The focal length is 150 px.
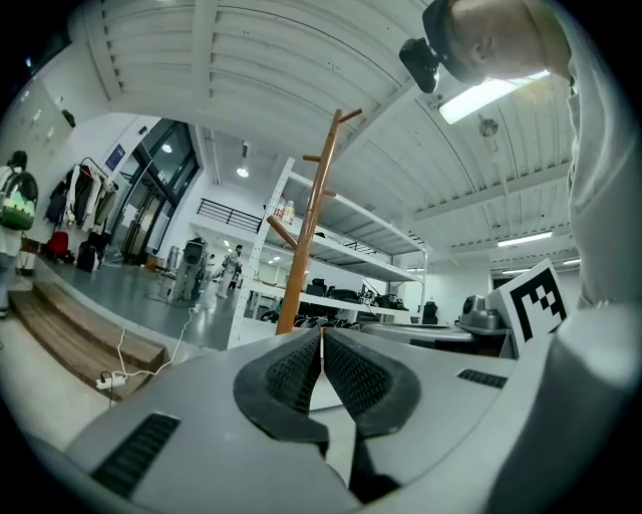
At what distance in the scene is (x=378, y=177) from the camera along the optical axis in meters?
2.096

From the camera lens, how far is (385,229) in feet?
4.996

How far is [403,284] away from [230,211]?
6.975 metres

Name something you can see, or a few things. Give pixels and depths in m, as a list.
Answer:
- coat rack (309, 232): 0.321 m

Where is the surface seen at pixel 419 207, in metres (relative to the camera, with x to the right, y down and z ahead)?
(1.876, -0.919, 2.472)

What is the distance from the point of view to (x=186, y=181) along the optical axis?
4389mm

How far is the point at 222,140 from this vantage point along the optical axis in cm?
373.8

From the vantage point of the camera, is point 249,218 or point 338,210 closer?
point 338,210

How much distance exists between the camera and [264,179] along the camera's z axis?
5553 mm

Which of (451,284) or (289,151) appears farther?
(451,284)

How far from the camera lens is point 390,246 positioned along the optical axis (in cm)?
196.8

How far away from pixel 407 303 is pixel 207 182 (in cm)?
1000.5

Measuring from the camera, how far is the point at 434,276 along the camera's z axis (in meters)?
4.793

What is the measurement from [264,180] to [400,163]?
5.463 m

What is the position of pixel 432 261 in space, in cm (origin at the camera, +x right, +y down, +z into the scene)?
(420.5, 20.0, 487.7)

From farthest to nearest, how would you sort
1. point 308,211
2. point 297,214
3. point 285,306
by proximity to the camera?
point 297,214 → point 308,211 → point 285,306

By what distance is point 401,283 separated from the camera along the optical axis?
2111 millimetres

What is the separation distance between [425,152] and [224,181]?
25.401ft
